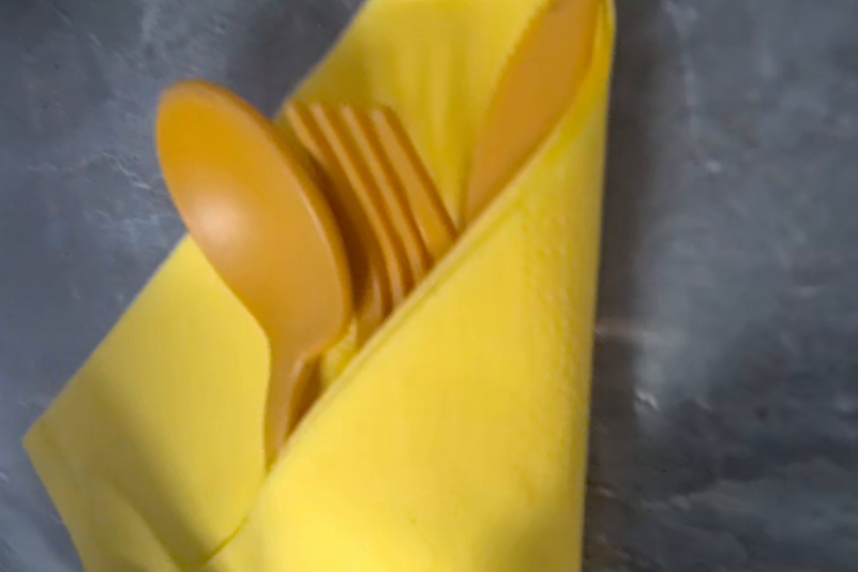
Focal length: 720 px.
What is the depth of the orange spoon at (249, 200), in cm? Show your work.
Physical size ~ 4.4 cm
Opposite edges: (207, 83), (314, 375)
Apparent size = sqrt((314 - 207)**2 + (375 - 83)**2) = 311 px
Distance = focal length * physical size / apparent size = 720 * 4.4 / 311 = 10.2 cm
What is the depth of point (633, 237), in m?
0.091
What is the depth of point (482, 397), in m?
0.094
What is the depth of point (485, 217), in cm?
8.6
